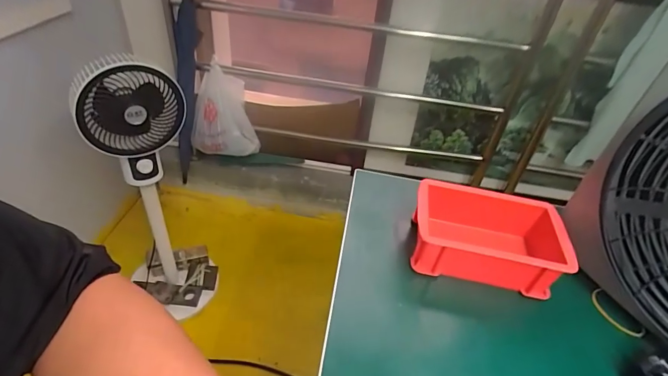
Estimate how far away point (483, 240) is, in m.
0.374
